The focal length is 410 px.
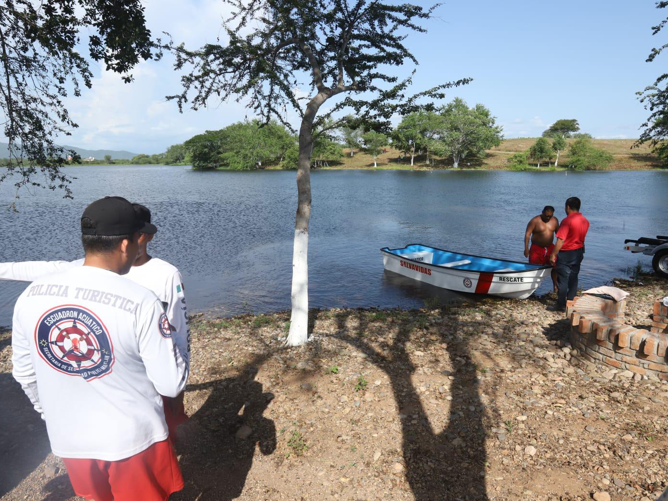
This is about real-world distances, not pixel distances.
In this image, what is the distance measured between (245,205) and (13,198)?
24111 mm

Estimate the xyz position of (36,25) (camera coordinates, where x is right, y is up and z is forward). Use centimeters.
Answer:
(-464, 350, 632)

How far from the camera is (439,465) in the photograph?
13.3 ft

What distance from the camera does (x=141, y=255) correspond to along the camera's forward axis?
3.33 meters

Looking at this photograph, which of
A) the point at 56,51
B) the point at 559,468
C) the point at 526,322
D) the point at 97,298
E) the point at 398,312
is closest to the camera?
the point at 97,298

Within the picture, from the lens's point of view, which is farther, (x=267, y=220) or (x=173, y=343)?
(x=267, y=220)

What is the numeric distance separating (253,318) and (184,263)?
9.38 m

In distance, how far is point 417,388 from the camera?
213 inches

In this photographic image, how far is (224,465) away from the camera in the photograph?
13.6 ft

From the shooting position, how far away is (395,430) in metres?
4.58

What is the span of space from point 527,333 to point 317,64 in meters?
6.09

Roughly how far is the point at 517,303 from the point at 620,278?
22.7 feet

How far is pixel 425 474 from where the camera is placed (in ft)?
12.9

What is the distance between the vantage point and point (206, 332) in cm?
820

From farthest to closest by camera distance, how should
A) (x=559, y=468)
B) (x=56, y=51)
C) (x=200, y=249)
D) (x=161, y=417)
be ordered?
1. (x=200, y=249)
2. (x=56, y=51)
3. (x=559, y=468)
4. (x=161, y=417)

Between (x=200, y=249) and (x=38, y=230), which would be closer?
(x=200, y=249)

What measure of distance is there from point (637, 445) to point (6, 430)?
22.6 ft

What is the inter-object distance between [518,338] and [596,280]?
9.60 m

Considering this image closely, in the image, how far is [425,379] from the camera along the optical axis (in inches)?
223

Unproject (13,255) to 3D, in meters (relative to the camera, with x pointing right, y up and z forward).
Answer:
(-14.80, -0.21, 18.71)

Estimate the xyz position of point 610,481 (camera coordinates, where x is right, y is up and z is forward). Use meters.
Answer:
(2.49, -2.08, 3.77)

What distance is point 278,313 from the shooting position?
34.0 ft

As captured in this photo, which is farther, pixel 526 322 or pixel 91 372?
pixel 526 322
